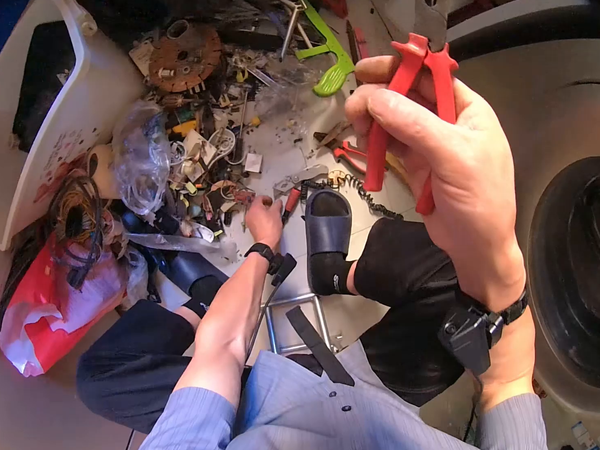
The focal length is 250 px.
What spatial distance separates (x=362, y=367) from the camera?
0.353 m

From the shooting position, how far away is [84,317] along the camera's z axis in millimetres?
337

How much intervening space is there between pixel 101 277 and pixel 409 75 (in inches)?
26.02

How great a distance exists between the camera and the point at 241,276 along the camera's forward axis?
0.409 metres

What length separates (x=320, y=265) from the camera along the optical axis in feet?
1.864

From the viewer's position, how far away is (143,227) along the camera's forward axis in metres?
0.544

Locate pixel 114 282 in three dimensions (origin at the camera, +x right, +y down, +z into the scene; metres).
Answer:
(-0.455, 0.138, 0.480)

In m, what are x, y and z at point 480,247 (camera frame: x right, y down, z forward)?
(0.103, 0.011, 0.116)

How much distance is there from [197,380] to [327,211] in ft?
1.461

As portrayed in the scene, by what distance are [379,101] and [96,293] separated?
0.619m

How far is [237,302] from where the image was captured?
0.361 metres

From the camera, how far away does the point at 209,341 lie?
11.66 inches

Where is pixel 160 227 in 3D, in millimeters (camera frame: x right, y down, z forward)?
(-348, 2, 558)

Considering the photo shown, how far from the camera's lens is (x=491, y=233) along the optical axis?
10.7 centimetres

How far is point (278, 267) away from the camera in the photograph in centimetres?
47.0
